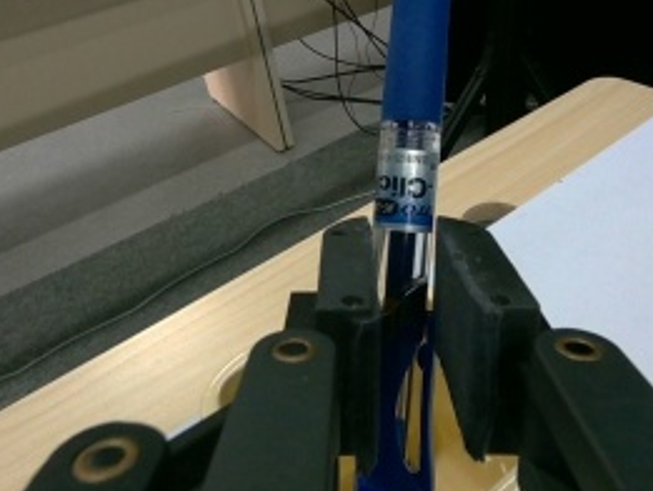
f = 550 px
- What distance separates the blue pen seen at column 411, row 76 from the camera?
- 9.5 cm.
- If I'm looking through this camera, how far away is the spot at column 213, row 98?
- That's 217.7 cm.
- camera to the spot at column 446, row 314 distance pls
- It's 9.2 cm away.
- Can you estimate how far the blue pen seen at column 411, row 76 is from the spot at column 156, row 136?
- The distance is about 207.5 cm.
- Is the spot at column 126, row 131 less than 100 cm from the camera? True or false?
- false
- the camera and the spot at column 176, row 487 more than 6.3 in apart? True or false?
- false
